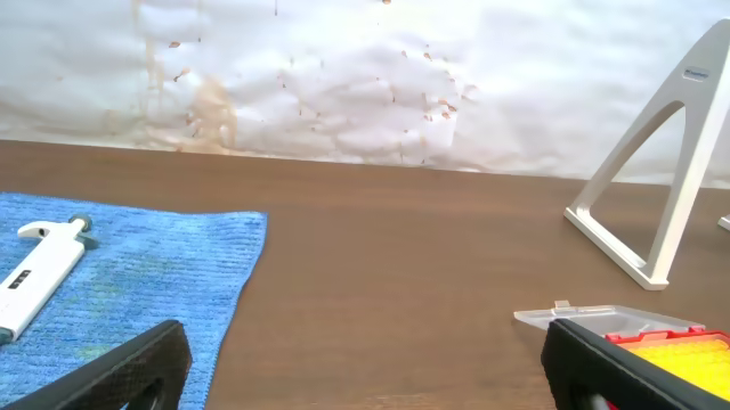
1. Looking at the image, how far left or right of the fingertips is the blue woven cloth seen at [165, 271]? Measure in centimeters. Answer in JSON. Use signs: + is right.
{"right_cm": -19.4}
2. Along the line the hand is pointing, how far ahead of the fingertips does the blue woven cloth seen at [165, 271] lie? Measure in centimeters. Answer in JSON.
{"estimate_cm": 20.1}
